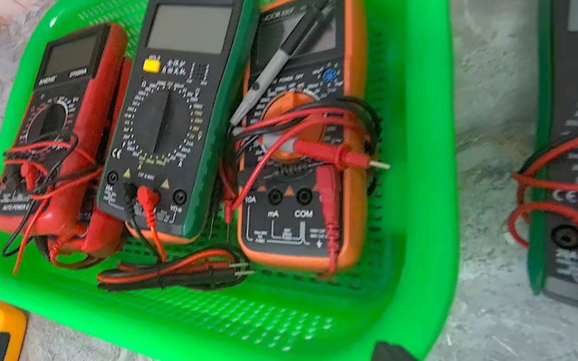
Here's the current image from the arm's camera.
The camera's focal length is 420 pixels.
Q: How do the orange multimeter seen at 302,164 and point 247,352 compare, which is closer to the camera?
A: point 247,352
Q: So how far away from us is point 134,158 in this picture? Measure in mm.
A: 283 mm
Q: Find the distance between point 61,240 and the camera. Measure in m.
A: 0.309 m
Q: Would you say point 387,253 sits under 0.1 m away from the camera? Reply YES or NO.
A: NO
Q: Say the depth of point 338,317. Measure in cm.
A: 26.8 cm
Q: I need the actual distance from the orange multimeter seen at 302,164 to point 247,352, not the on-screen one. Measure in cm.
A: 10.5 cm
